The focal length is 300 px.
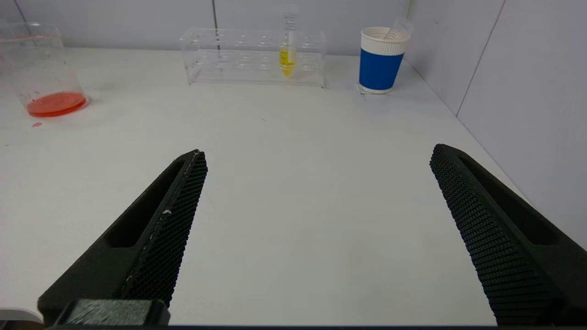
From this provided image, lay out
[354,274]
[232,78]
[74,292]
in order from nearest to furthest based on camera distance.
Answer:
1. [74,292]
2. [354,274]
3. [232,78]

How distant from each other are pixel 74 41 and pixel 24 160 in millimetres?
454

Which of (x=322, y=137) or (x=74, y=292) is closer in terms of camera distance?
(x=74, y=292)

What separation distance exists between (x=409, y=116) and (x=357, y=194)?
0.204 metres

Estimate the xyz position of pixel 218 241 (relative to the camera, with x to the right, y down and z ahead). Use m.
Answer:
(-0.067, 0.063, 0.259)

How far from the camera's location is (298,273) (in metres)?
0.238

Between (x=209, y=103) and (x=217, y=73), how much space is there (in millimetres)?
98

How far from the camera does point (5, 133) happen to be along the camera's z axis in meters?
0.377

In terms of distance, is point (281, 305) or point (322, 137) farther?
point (322, 137)

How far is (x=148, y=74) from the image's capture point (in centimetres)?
54.2

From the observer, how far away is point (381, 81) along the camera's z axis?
0.489 meters

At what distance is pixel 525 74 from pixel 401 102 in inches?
7.16

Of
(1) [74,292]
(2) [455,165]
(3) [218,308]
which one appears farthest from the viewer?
(3) [218,308]

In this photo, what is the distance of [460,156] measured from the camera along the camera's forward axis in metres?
0.112

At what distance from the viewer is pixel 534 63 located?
0.310 meters

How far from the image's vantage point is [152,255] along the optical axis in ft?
0.256

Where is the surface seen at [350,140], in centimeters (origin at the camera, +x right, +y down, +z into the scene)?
(7.2, -3.7, 39.1)

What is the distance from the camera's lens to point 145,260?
0.245 ft

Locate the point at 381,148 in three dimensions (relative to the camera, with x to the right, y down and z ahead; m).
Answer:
(0.109, -0.026, 0.381)

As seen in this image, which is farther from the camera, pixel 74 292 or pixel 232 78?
pixel 232 78

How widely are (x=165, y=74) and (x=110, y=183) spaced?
0.302 metres

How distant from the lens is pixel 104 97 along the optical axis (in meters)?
0.464

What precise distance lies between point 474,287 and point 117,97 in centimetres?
52.3
